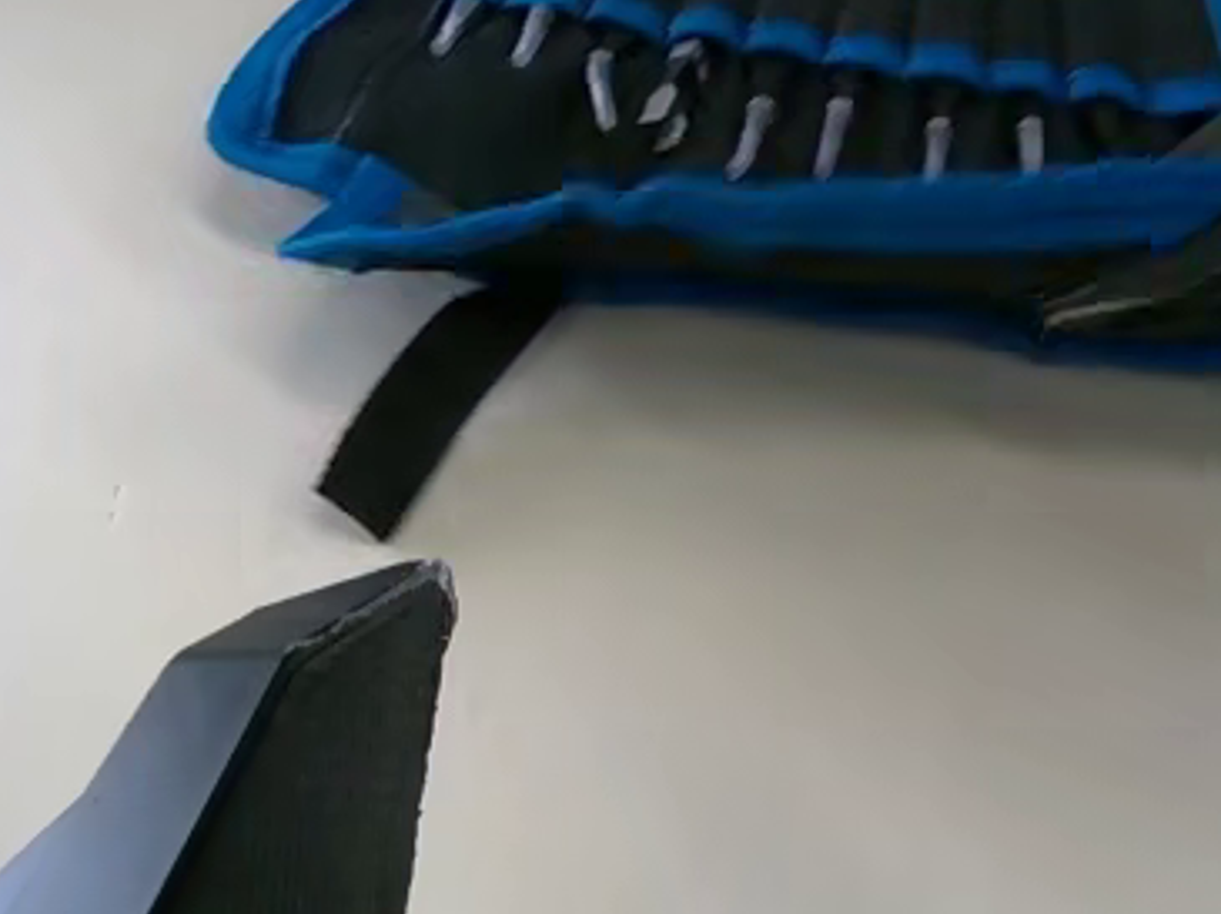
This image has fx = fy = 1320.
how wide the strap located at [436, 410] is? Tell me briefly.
Somewhere near 0.6 inches.
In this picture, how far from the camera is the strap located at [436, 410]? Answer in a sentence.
The strap located at [436, 410] sits about 8.1 inches away.
